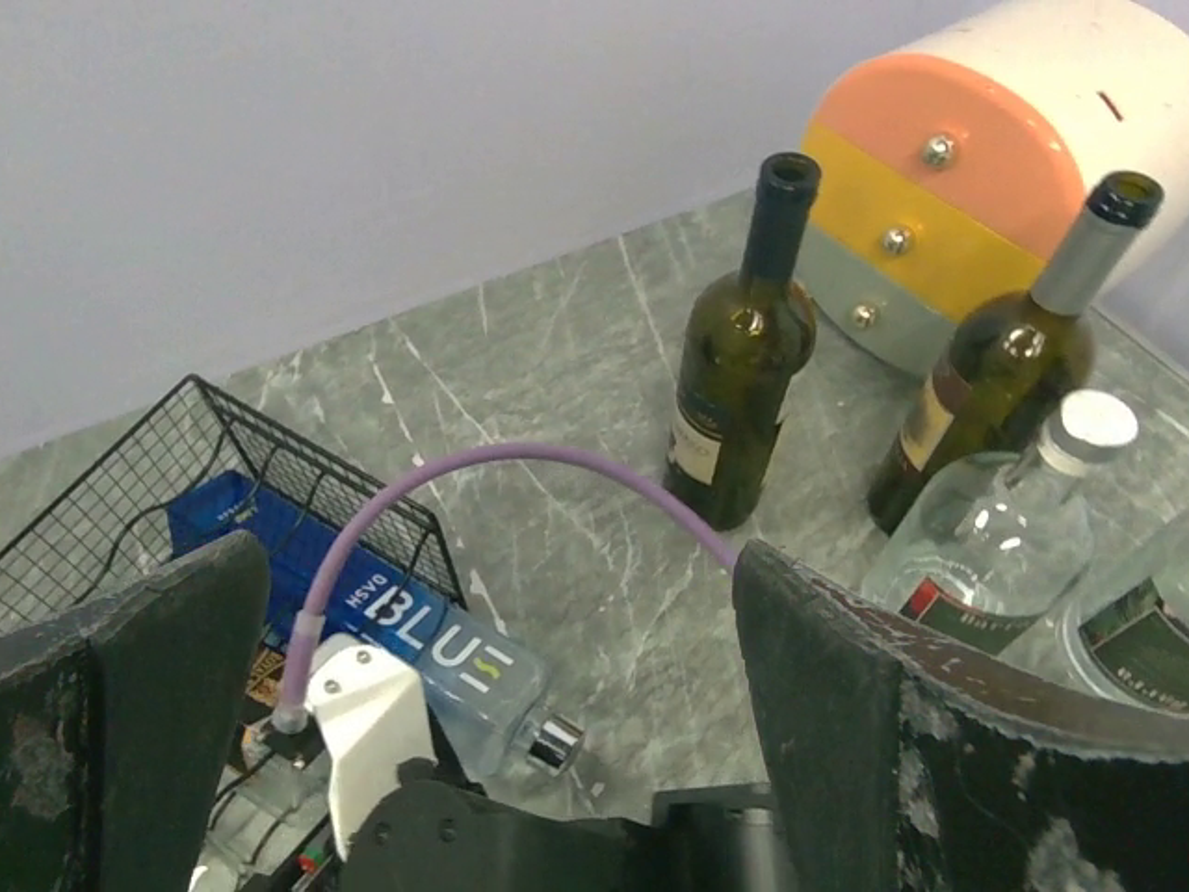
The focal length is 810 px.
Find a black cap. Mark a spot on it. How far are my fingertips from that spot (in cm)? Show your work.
Where the fingertips would meet: at (498, 545), depth ≈ 14.9 cm
Black cap: at (1126, 196), depth ≈ 36.6 cm
Forward = object depth − fingertip depth = 36.6 − 14.9 = 21.7 cm
Right of the fingertips ≈ 28.1 cm
Down from the fingertips ≈ -13.5 cm
Total distance = √(forward² + right² + down²) = √(21.7² + 28.1² + (-13.5)²) = 38.0 cm
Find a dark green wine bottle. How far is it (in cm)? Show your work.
Location: (755, 320)
Opposite edges: (689, 318), (807, 358)
Apparent size = √((807 − 689)² + (358 − 318)²) = 125 px
Physical size ≈ 7.0 cm
Depth = focal length × physical size / apparent size = 810 × 7.0 / 125 = 45.4 cm
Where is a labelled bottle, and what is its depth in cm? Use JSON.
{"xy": [989, 549], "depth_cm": 43.4}
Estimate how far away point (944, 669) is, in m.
0.084
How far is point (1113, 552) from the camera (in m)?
0.580
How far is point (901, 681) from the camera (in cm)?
8.3
